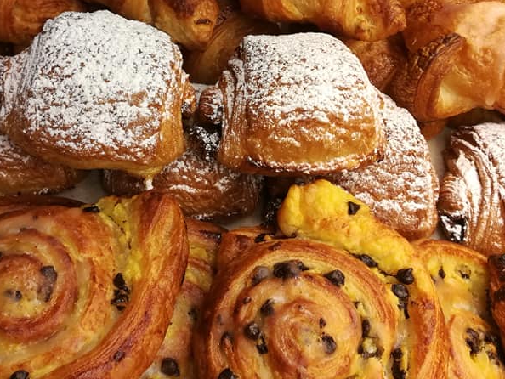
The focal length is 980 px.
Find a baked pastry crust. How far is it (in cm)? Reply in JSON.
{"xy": [99, 94], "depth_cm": 50.7}
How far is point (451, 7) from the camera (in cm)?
59.3
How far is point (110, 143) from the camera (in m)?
0.504
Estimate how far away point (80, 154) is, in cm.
50.7
